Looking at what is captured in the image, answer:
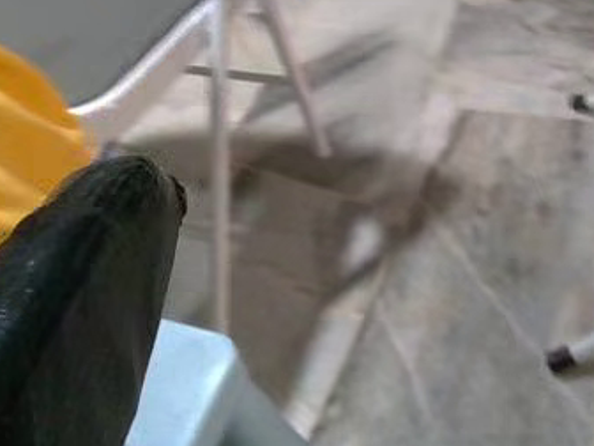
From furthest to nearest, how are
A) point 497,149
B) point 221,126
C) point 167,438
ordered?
point 497,149, point 221,126, point 167,438

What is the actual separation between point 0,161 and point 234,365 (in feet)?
1.127

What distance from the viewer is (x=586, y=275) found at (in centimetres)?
96.5

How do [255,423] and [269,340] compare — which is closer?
[255,423]

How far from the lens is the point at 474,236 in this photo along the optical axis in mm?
1043

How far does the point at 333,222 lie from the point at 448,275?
0.659ft

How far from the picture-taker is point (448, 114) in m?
1.228

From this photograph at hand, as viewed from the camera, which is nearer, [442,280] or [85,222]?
[85,222]

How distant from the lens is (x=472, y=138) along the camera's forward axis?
3.868ft

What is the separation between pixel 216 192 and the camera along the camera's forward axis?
86.5cm

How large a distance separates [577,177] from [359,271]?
1.232 ft

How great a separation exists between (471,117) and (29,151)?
0.971 metres

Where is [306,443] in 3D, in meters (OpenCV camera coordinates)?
(0.013, 0.242, 0.817)

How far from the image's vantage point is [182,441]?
58.7 centimetres

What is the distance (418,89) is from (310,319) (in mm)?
512

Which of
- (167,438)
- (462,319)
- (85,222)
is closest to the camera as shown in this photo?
(85,222)

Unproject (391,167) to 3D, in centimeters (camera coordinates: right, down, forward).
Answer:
(15.5, -9.1, 116.5)

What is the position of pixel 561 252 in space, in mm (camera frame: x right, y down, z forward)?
(376, 42, 997)

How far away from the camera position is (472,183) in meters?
1.113

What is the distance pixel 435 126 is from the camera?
1.213 m

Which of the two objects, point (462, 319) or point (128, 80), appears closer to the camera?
point (128, 80)

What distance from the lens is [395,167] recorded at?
1164 mm

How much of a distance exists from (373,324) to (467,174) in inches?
12.28
